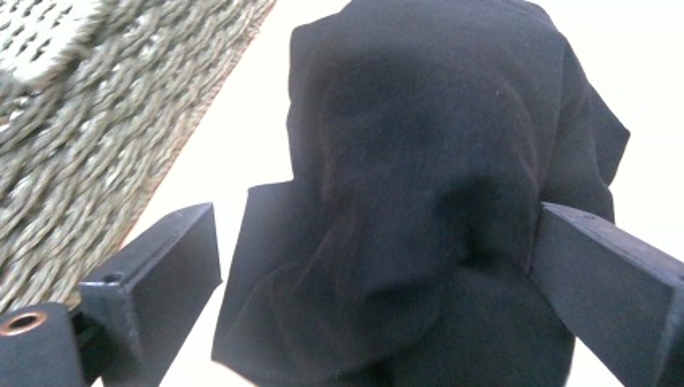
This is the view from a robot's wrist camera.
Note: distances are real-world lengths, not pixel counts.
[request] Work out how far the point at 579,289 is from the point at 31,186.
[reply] 16 cm.
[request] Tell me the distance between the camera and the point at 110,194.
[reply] 14 cm.
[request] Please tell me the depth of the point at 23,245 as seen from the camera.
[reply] 12 cm.
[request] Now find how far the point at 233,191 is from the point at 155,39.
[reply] 7 cm.
